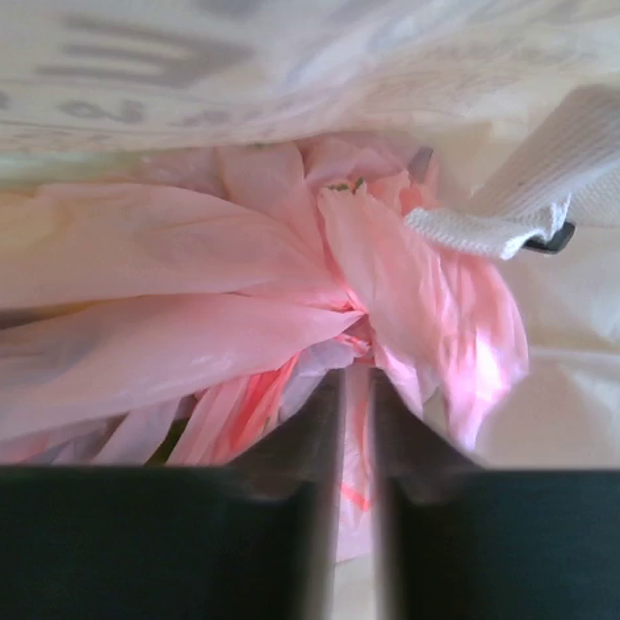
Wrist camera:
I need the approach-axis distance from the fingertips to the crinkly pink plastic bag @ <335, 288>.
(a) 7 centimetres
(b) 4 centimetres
(b)
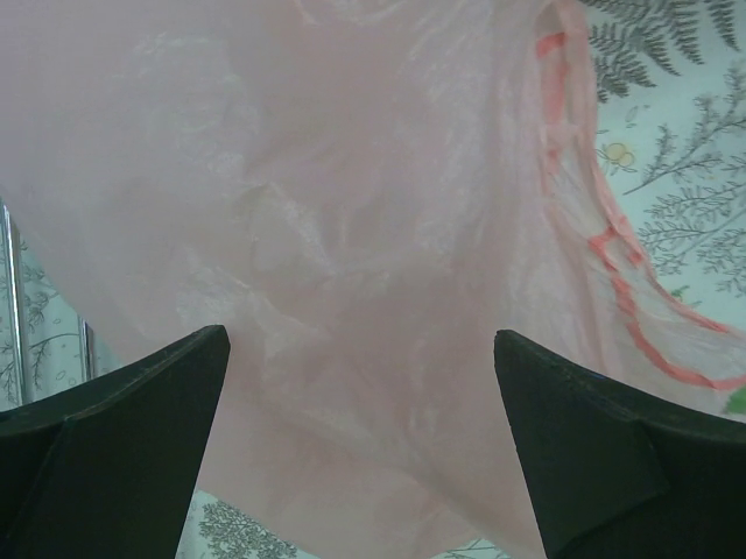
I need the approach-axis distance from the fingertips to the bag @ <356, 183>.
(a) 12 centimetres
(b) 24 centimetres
(a)
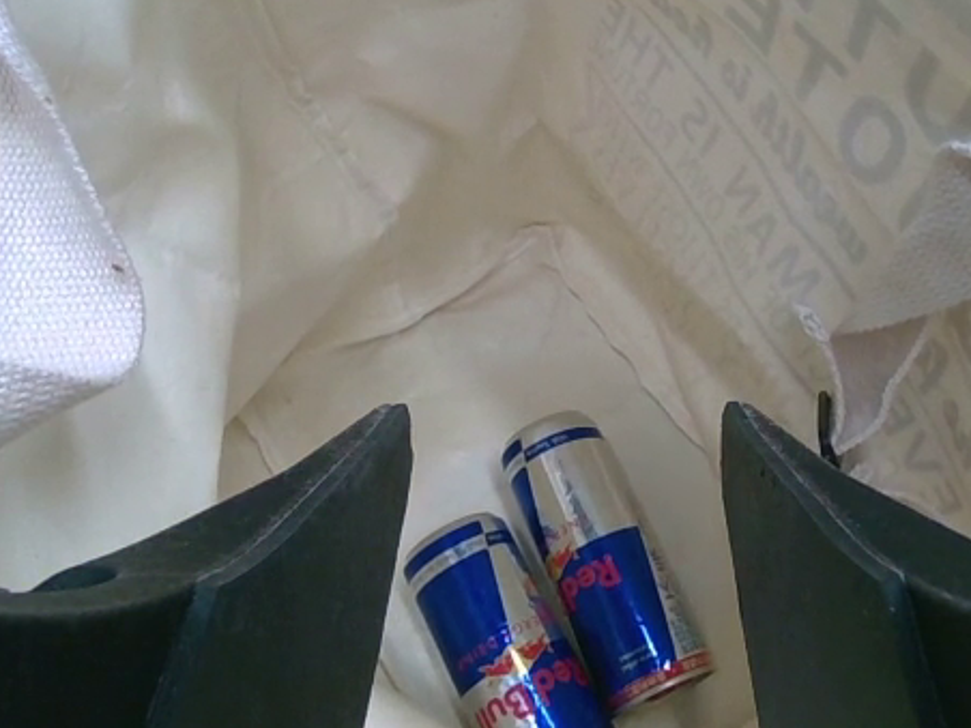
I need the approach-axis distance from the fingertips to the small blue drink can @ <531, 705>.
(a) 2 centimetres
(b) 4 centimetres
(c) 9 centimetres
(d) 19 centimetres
(a)
